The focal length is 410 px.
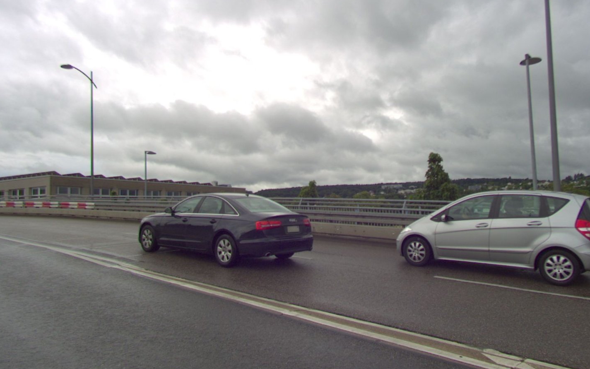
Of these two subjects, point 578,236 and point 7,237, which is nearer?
point 578,236

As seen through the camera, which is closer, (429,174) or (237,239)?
(237,239)

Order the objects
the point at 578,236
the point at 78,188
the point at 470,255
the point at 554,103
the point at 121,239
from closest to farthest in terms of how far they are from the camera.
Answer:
1. the point at 578,236
2. the point at 470,255
3. the point at 554,103
4. the point at 121,239
5. the point at 78,188

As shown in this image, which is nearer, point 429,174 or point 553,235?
point 553,235

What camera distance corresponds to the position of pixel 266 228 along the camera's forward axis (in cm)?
733

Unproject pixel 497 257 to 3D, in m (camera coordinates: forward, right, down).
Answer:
(7.40, 3.67, 1.29)

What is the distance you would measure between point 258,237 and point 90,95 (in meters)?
22.2

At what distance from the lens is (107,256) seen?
9476 millimetres

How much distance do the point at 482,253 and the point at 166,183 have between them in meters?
76.7

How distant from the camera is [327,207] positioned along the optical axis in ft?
53.2

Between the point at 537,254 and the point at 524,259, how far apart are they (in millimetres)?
239

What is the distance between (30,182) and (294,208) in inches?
2501

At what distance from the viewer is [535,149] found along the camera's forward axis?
12.6 meters

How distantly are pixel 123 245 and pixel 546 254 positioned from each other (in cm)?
1014

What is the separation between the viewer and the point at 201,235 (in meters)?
8.72

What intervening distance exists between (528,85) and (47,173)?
6273 cm

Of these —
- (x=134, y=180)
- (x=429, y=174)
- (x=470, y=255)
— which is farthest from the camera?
(x=134, y=180)

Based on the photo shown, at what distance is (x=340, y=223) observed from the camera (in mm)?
7610

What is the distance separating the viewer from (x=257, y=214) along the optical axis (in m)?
9.28

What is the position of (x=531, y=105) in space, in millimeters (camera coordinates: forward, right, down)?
(12748, 7451, -2405)

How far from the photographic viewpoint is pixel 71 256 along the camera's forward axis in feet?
31.4

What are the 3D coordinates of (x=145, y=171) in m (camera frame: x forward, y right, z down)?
(29.18, -10.36, -0.88)

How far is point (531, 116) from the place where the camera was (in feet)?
41.8
